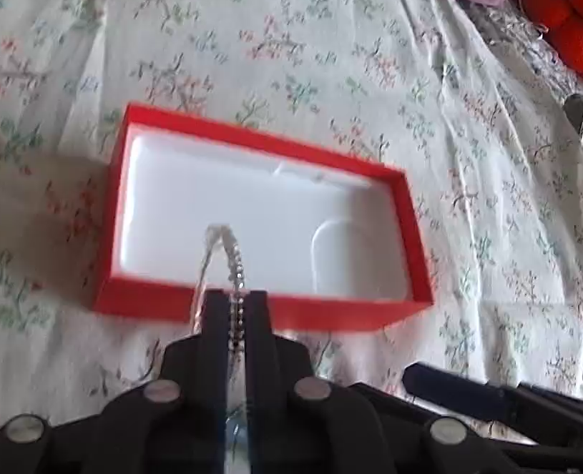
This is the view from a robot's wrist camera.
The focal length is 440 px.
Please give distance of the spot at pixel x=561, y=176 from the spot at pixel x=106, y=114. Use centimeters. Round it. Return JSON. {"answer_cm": 53}
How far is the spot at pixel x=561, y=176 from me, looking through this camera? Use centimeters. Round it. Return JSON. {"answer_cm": 49}
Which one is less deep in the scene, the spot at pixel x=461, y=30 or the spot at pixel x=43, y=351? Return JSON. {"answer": "spot at pixel x=43, y=351"}
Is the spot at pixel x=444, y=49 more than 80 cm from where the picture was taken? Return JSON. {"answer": false}
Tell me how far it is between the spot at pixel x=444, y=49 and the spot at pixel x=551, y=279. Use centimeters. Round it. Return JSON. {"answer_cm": 28}
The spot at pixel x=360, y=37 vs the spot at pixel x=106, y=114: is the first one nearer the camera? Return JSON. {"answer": false}
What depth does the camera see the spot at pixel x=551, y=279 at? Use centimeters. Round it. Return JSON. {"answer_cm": 42}
